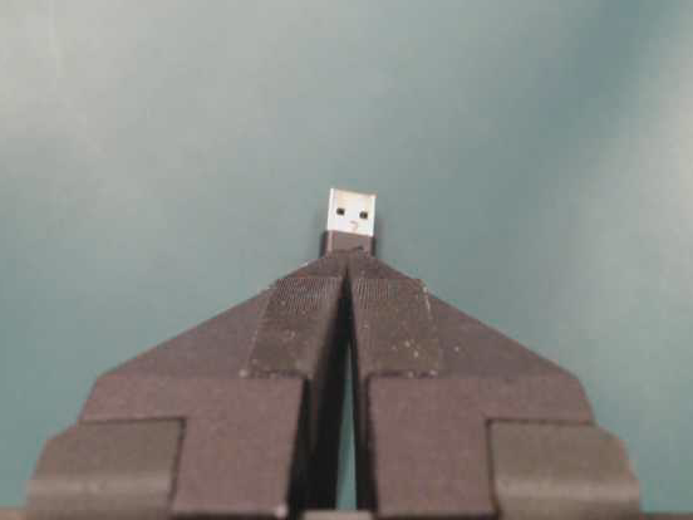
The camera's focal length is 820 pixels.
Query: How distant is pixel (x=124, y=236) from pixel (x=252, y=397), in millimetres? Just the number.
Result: 103
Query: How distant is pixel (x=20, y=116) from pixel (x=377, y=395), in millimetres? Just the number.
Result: 132
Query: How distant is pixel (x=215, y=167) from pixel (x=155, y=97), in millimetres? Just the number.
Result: 22
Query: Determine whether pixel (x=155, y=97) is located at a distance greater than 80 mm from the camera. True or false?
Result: true
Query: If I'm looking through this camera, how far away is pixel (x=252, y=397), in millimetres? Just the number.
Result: 82
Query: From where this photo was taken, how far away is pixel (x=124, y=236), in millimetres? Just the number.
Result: 176
